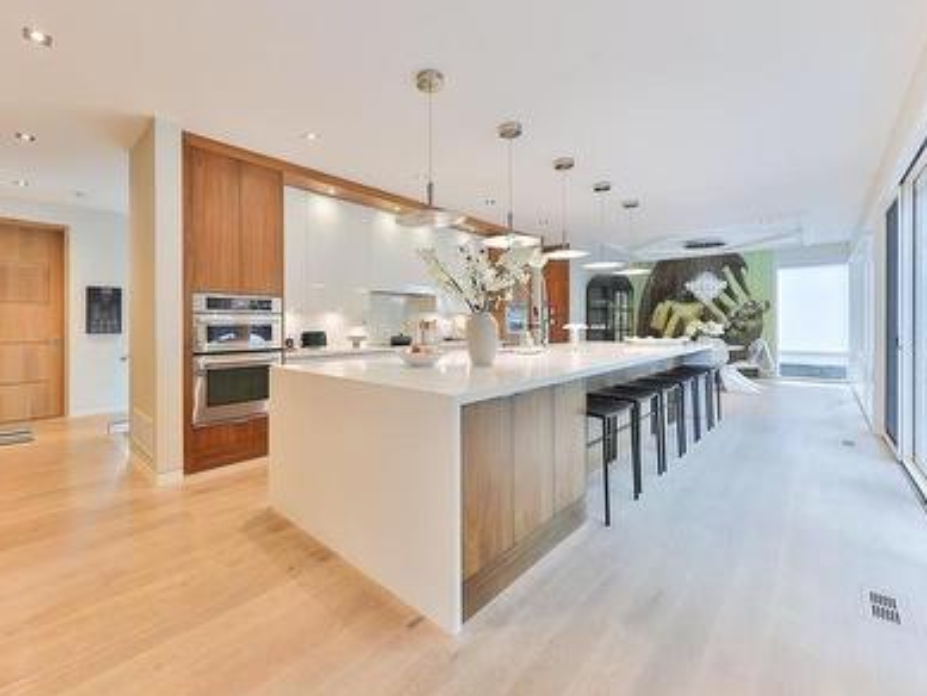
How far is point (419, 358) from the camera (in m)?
2.511
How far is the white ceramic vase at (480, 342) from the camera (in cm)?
256.1
